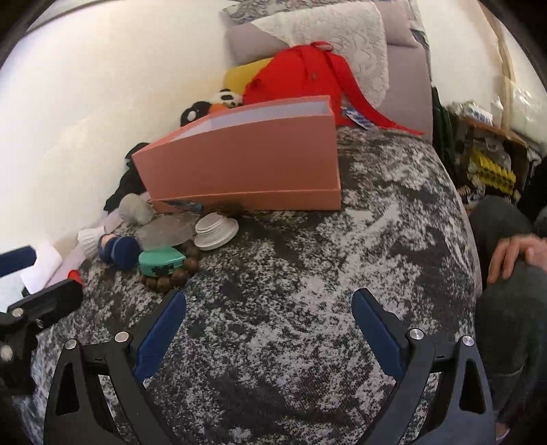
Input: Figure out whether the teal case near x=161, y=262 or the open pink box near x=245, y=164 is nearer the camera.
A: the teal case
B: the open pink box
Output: A
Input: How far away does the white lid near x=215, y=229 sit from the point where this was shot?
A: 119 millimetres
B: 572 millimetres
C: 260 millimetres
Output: C
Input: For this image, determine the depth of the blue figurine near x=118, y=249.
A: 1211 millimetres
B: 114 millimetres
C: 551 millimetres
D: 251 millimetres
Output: D
